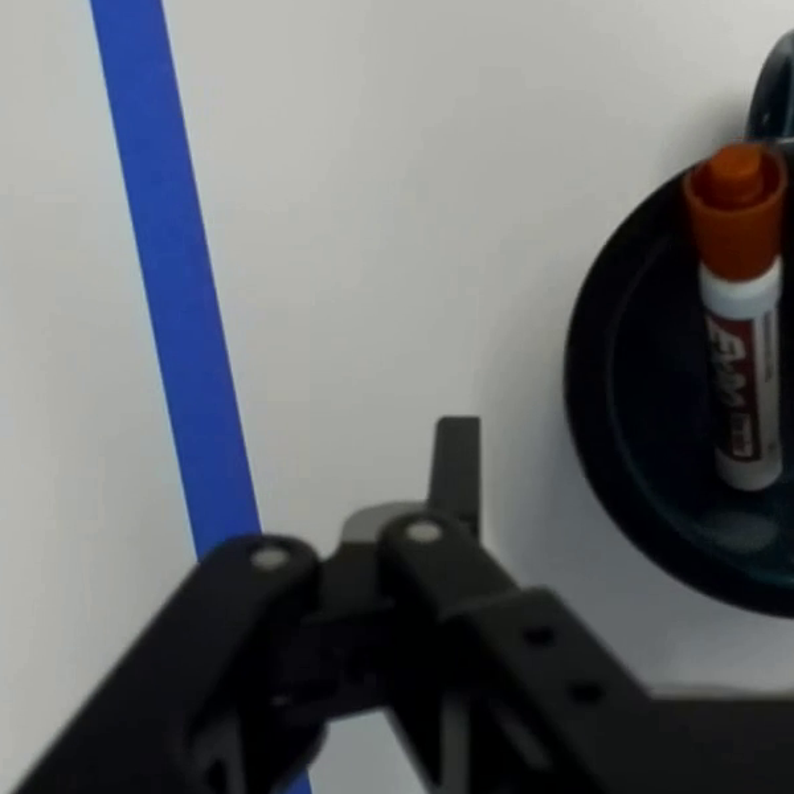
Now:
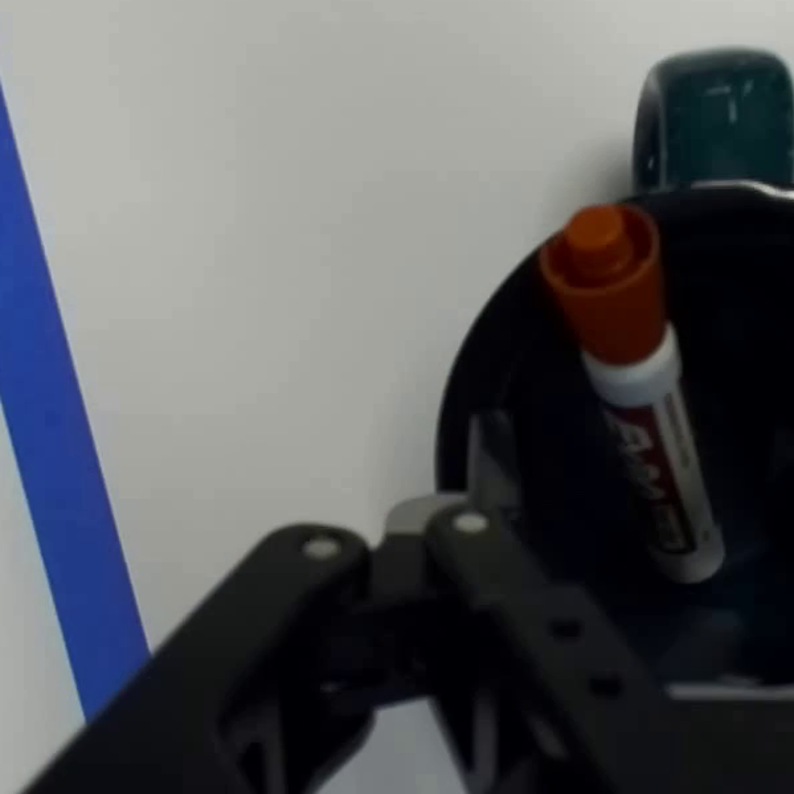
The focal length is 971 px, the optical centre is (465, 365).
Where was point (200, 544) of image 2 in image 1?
[309, 436]
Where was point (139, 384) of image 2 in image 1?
[266, 293]
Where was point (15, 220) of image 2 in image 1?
[167, 141]
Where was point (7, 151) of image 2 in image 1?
[164, 80]
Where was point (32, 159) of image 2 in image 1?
[186, 88]
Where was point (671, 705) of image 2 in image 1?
on the gripper
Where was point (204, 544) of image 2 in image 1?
[313, 436]
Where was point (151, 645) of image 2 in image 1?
[261, 519]
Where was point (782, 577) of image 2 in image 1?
out of view
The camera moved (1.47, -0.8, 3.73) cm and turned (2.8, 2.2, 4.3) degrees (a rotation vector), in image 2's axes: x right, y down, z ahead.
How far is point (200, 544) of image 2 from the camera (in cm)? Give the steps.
Same point in image 1: (309, 436)
Lens distortion: small
Without the rotation = (309, 436) rotated by (-2.8, -2.2, -4.3) degrees = (277, 498)
Parallax in x = 277 − 200 = 77 px
Pixels from centre = 277 − 465 = -188 px
Depth = (focal length × move right − pixels from centre × move ahead) ÷ parallax = (971 × 1.47 − (-188) × 3.73) ÷ 77 = (1427.37 − (-701.24)) ÷ 77 = 2128.61 ÷ 77 = 27.6 cm
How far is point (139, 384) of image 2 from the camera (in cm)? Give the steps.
Same point in image 1: (266, 293)
Lens distortion: small
Without the rotation = (266, 293) rotated by (-2.8, -2.2, -4.3) degrees = (224, 357)
Parallax in x = 224 − 139 = 85 px
Pixels from centre = 224 − 465 = -241 px
Depth = (focal length × move right − pixels from centre × move ahead) ÷ parallax = (971 × 1.47 − (-241) × 3.73) ÷ 85 = (1427.37 − (-898.93)) ÷ 85 = 2326.3 ÷ 85 = 27.4 cm
